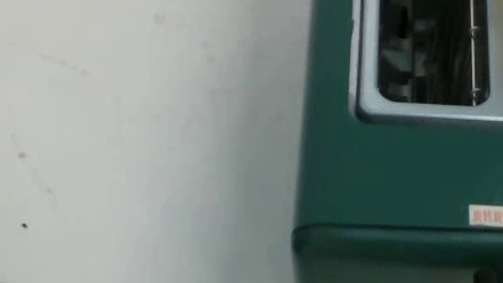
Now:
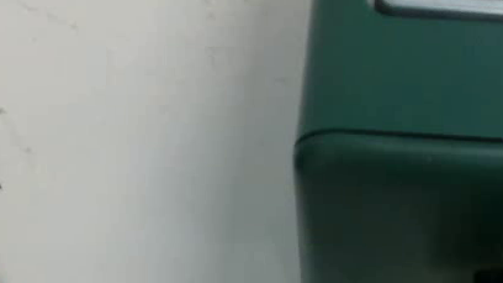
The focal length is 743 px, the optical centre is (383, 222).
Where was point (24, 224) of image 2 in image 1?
[49, 259]
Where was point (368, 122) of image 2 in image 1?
[351, 217]
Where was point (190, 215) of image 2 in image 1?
[197, 248]
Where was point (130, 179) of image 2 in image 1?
[142, 216]
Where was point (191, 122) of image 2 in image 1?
[195, 161]
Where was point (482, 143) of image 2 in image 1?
[443, 232]
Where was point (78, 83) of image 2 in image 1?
[91, 126]
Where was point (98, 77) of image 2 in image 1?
[109, 120]
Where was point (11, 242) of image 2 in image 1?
[39, 277]
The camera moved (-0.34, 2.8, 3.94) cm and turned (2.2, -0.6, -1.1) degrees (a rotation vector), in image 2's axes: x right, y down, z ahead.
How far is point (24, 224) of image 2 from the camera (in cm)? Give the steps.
Match in image 1: (49, 259)
Lens distortion: small
Corrected for the turn = (49, 259) rotated by (-2.2, 0.6, 1.1) degrees = (57, 281)
Parallax in y = 281 - 224 = 57 px
Pixels from centre = 281 - 222 = 59 px
Depth = (focal length * move down - pixels from centre * move ahead) / parallax = (743 * 2.8 - 59 * 3.94) / 57 = (2080.4 - 232.46) / 57 = 1847.94 / 57 = 32.4 cm
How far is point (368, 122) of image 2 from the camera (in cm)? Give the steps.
Match in image 1: (351, 217)
Lens distortion: small
Corrected for the turn = (351, 217) rotated by (-2.2, 0.6, 1.1) degrees = (359, 245)
Parallax in y = 245 - 122 = 123 px
Pixels from centre = 245 - 222 = 23 px
Depth = (focal length * move down - pixels from centre * move ahead) / parallax = (743 * 2.8 - 23 * 3.94) / 123 = (2080.4 - 90.62) / 123 = 1989.78 / 123 = 16.2 cm
